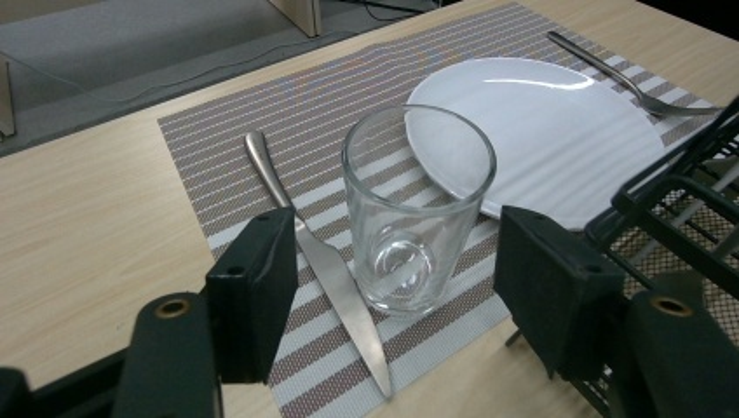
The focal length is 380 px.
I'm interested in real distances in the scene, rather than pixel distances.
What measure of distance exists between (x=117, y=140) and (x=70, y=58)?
67.40 inches

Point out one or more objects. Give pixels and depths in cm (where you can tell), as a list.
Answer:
- upright clear glass (417, 209)
- knife (318, 262): 24.5 cm

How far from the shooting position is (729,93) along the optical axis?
1.185ft

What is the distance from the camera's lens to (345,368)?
20.8 cm

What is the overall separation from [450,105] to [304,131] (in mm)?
131

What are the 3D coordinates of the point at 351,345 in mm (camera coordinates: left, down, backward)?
(10, 78, -216)

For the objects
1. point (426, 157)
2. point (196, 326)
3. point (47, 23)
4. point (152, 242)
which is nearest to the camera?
point (196, 326)

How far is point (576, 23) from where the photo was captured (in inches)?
17.51

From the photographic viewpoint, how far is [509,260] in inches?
3.75

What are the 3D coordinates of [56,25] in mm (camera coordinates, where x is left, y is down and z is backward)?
(1441, -854, -1735)

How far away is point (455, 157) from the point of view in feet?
0.578

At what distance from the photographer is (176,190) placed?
0.941ft

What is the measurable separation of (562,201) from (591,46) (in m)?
0.248

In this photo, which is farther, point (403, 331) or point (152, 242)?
point (152, 242)

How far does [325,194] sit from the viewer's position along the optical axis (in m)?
0.284

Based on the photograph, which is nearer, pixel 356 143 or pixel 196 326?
pixel 196 326

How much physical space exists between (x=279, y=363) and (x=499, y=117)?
261 mm

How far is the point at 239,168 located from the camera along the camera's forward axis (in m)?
0.301
